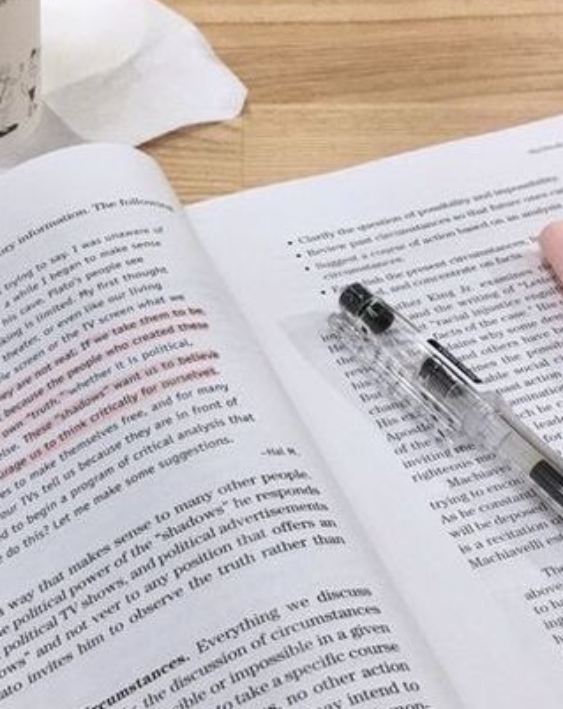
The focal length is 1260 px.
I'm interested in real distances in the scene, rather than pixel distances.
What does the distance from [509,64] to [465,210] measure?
0.39ft

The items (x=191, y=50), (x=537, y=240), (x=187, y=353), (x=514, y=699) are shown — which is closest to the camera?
(x=514, y=699)

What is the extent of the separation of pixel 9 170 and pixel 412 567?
0.24 metres

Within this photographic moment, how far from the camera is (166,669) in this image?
0.32 metres

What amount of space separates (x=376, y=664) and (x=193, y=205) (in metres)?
0.24

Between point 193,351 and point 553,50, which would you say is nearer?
point 193,351

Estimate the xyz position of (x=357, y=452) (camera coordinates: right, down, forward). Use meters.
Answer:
(0.02, 0.03, 0.40)

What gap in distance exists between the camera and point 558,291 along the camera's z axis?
463mm

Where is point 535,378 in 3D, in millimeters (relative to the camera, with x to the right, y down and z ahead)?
(86, 8, 426)

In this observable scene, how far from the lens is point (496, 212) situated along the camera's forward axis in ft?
1.64

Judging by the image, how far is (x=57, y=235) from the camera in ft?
1.44

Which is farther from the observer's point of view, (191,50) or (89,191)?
(191,50)

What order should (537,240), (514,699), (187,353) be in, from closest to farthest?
(514,699)
(187,353)
(537,240)

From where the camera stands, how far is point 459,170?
523 mm

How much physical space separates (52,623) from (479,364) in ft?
0.57

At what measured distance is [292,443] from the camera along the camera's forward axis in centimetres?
37

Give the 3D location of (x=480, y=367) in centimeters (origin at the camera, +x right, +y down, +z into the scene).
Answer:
(7, 0, 43)

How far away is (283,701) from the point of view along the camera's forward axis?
303mm

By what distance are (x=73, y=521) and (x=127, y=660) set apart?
5 centimetres

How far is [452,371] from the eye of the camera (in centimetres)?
41

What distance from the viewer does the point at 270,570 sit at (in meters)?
0.33

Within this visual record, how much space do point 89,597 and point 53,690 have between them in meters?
0.03

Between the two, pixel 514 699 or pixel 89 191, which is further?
pixel 89 191
